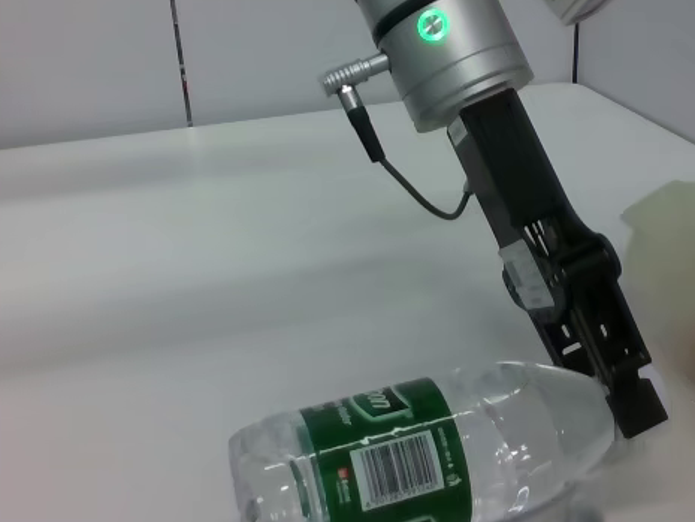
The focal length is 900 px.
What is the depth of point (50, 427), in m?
0.449
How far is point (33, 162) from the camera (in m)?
0.797
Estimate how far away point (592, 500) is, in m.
0.385
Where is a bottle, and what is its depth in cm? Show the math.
Location: (419, 462)
Edges: (240, 508), (609, 415)
Apparent span = √((609 - 240)² + (508 - 415)²) = 381 px
Physical span ≈ 15.4 cm
Depth = focal length · physical span / apparent span = 900 · 15.4 / 381 = 36.4 cm
